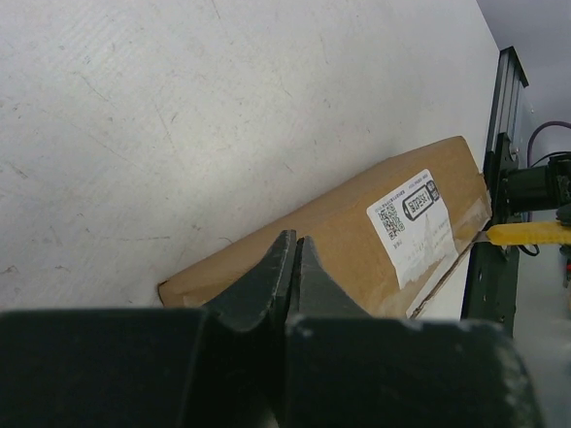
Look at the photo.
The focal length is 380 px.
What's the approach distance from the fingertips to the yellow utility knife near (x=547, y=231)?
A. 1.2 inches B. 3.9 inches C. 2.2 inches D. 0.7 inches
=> C
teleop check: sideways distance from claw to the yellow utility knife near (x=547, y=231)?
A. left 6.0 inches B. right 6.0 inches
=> B
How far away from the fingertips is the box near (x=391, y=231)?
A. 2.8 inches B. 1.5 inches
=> A
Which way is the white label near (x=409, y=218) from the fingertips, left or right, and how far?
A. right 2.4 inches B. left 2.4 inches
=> A
